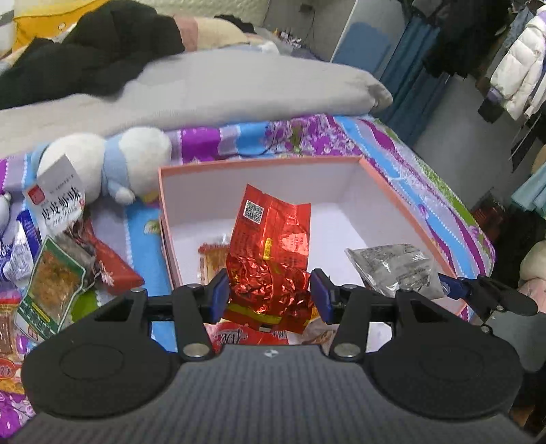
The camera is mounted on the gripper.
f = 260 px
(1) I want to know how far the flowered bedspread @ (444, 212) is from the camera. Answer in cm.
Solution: 60.5 cm
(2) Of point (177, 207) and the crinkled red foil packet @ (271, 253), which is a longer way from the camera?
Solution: point (177, 207)
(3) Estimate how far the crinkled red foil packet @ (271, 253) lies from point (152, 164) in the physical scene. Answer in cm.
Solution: 25.9 cm
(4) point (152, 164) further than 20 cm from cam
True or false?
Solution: true
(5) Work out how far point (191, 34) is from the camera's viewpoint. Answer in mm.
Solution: 764 mm
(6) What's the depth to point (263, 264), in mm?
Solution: 150 mm
